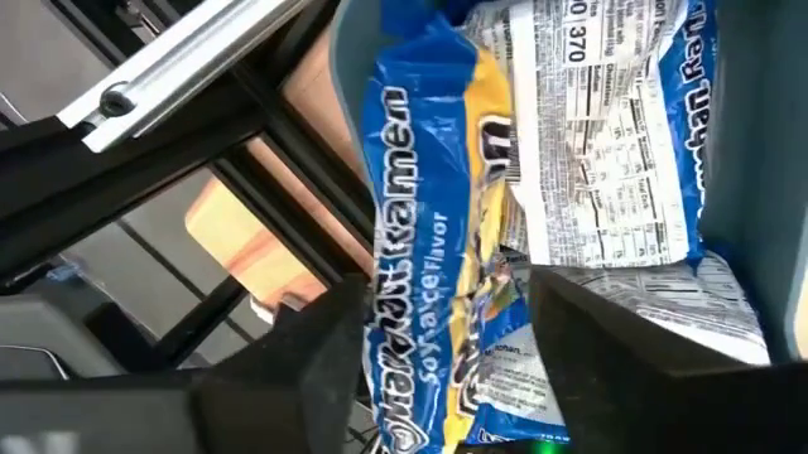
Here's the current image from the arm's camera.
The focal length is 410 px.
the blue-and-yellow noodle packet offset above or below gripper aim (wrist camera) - down: 1 millimeter
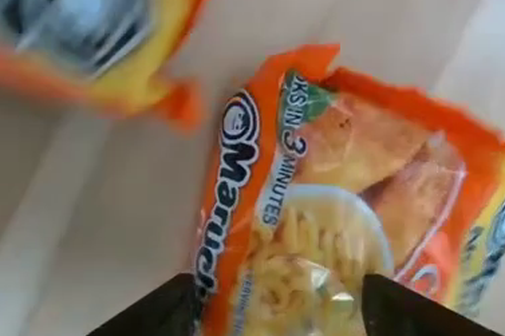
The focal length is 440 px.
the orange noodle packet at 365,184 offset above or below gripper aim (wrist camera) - up: 25 millimeters
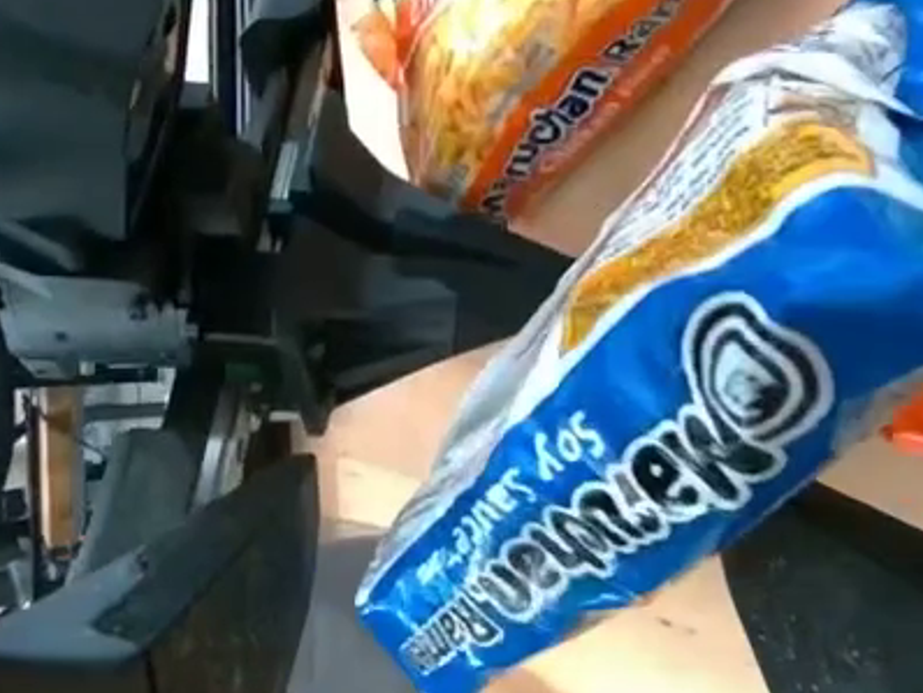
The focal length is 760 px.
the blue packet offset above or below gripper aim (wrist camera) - up: 45 millimeters
